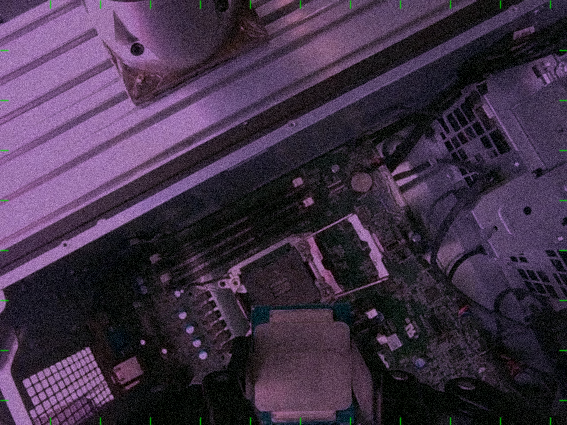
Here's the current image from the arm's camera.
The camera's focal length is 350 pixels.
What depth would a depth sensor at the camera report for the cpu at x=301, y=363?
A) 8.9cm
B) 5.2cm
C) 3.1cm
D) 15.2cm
D
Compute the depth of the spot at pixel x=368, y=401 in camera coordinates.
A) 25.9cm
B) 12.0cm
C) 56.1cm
B
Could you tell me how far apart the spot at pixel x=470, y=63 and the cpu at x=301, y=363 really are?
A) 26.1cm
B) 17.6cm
A
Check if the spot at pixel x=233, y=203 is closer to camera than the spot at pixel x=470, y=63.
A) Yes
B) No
B
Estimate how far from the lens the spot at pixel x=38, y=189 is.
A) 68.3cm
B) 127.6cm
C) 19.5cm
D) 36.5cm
D
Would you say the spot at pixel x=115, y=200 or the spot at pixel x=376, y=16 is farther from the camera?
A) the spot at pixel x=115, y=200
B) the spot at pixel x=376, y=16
B
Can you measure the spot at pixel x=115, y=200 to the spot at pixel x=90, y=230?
2.1cm
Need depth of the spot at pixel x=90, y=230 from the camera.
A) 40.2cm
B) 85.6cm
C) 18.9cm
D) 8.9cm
C
